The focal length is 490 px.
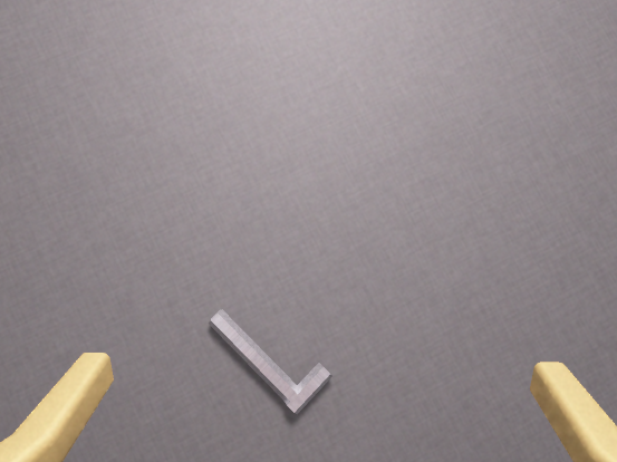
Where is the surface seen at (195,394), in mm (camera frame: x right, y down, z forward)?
(-42, 61, 182)

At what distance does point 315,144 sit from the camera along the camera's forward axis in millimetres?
199

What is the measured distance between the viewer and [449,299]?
19.6cm

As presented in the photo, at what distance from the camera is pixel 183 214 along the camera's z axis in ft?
0.625

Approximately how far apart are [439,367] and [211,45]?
0.525 ft

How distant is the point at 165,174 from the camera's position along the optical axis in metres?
0.192

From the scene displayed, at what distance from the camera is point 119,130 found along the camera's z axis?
19.2 cm

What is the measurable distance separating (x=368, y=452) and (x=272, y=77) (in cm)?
15.3

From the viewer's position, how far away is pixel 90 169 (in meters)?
0.189

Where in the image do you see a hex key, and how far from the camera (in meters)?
[268, 366], 0.180 meters

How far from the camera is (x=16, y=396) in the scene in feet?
0.578

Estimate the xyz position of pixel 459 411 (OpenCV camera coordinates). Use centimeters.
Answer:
(5.8, 7.0, 19.0)

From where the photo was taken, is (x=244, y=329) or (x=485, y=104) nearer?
(x=244, y=329)

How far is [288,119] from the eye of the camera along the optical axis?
199 millimetres

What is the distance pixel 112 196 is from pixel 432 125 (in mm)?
134

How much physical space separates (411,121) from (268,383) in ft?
0.395
